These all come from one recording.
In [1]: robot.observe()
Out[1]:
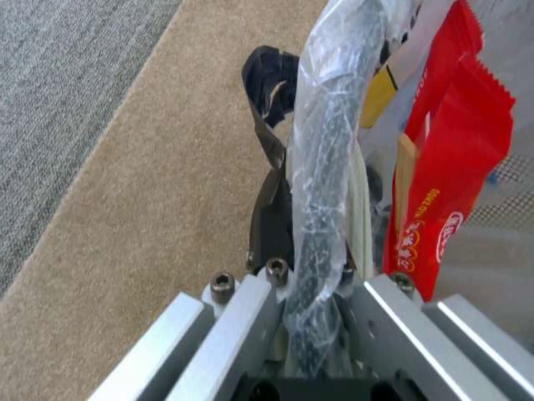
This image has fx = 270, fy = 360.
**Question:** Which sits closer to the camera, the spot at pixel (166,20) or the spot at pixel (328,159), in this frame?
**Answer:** spot at pixel (328,159)

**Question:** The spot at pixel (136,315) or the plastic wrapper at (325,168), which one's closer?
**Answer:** plastic wrapper at (325,168)

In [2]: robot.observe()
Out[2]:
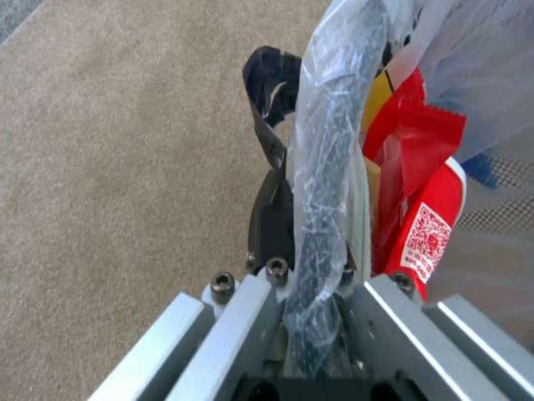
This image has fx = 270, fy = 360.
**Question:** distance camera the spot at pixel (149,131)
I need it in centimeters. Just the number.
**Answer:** 45.3

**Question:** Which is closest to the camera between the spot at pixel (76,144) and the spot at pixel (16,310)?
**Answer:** spot at pixel (16,310)

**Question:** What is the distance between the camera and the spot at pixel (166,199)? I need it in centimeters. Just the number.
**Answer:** 41.8

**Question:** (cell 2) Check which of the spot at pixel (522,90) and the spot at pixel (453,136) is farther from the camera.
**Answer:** spot at pixel (522,90)

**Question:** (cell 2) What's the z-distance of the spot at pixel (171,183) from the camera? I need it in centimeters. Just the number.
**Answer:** 42.8

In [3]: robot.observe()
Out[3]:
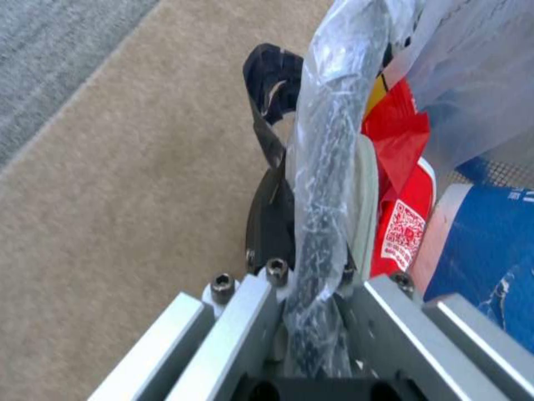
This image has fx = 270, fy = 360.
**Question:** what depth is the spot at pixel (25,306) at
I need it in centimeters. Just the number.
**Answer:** 29.2

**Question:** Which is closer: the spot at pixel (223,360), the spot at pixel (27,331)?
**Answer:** spot at pixel (223,360)

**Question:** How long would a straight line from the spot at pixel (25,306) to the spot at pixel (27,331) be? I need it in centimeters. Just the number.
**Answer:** 2.0

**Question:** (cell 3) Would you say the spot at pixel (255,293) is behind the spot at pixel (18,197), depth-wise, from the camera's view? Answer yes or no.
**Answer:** no

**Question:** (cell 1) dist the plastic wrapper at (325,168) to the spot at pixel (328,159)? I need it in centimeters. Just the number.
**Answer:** 0.2

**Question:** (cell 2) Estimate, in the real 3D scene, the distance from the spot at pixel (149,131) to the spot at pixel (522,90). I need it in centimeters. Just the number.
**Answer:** 45.7

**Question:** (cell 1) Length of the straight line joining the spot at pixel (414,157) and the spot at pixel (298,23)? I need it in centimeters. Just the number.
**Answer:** 43.6

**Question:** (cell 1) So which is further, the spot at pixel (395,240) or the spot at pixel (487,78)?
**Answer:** spot at pixel (395,240)

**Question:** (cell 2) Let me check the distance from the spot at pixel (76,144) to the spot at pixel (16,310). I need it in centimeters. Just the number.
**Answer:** 19.5

